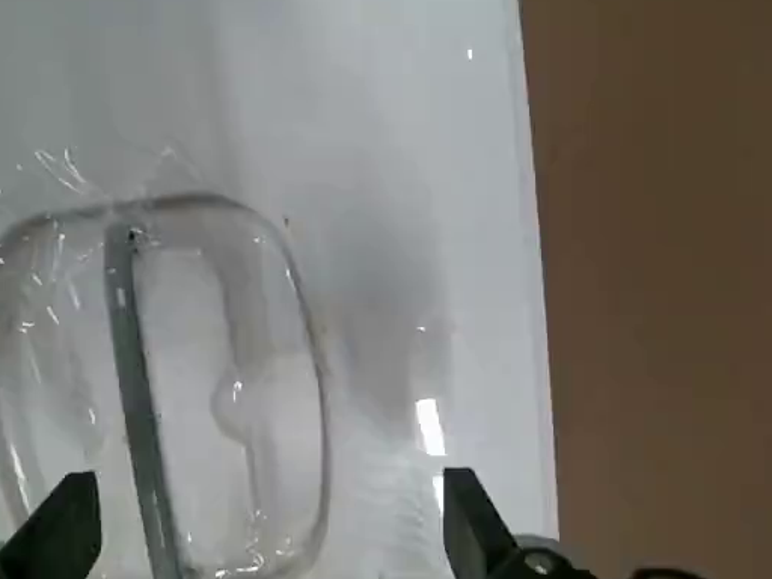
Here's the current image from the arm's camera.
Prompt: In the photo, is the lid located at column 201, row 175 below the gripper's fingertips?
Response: no

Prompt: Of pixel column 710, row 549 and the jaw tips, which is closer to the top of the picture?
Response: the jaw tips

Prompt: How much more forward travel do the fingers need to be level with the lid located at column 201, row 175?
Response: 33 mm

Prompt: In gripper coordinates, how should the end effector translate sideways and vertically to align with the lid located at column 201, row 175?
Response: left 24 mm / up 80 mm

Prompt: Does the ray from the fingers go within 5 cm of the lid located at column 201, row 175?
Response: no

